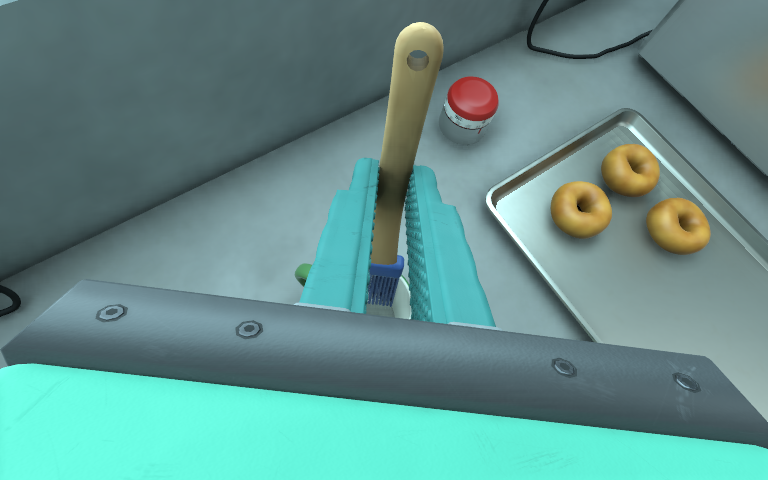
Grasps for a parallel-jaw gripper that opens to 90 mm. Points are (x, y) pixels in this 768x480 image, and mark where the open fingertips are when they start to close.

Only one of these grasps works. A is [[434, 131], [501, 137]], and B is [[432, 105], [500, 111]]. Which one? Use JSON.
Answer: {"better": "B", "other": "slips"}

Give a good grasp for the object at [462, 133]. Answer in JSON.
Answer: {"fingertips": [[436, 99], [498, 124]]}

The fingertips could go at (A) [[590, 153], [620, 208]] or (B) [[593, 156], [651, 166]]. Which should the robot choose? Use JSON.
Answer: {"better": "B", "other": "slips"}

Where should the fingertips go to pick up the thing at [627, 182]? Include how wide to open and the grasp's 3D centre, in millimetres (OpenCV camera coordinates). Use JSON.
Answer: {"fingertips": [[612, 144], [617, 205]], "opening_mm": 90, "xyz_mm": [292, -83, 507]}

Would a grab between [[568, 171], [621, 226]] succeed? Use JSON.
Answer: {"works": false, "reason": "slips"}

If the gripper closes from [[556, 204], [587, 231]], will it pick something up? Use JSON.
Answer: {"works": false, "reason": "too_narrow"}

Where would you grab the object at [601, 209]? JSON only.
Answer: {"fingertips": [[548, 186], [602, 242]]}

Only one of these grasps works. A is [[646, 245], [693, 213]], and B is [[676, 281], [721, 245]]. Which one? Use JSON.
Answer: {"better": "A", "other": "misses"}

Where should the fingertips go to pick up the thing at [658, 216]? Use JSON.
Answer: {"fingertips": [[646, 199], [694, 262]]}

